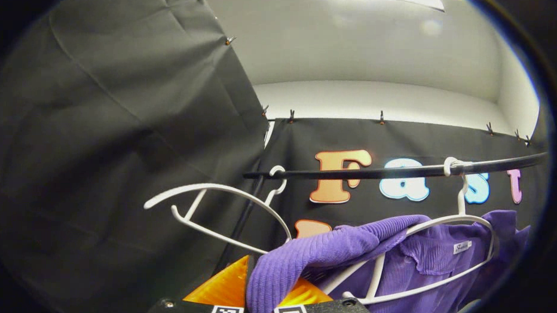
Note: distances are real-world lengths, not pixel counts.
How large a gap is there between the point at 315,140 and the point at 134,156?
34.19 inches

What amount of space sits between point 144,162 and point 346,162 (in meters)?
0.821

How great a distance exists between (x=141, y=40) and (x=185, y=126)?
14.72 inches

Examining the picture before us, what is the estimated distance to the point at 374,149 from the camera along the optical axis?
862 mm

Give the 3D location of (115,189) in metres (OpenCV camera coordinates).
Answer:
(-0.424, 0.096, 0.359)

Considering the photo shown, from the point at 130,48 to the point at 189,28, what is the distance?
0.889 feet

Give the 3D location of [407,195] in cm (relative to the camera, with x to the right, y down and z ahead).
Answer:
(53.7, 17.4, 64.5)

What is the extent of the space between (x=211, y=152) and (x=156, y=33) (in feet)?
1.833

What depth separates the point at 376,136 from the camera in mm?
907

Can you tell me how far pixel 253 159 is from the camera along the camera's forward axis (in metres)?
1.030

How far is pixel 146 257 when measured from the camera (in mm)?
419

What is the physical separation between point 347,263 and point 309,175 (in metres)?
0.215

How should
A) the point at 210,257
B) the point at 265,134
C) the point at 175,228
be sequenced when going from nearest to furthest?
1. the point at 175,228
2. the point at 210,257
3. the point at 265,134

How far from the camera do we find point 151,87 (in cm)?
43.1

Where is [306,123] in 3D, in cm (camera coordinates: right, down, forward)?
(17.5, -23.3, 116.2)

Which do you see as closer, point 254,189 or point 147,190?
point 254,189

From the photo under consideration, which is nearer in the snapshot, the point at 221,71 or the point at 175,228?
the point at 175,228

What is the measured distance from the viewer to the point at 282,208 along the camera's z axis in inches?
32.52

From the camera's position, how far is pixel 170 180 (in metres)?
0.544

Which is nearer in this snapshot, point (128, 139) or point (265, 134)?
point (128, 139)

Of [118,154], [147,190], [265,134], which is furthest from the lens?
[265,134]

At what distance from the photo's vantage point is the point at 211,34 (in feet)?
2.000

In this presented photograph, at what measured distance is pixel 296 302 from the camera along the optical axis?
2.81 inches
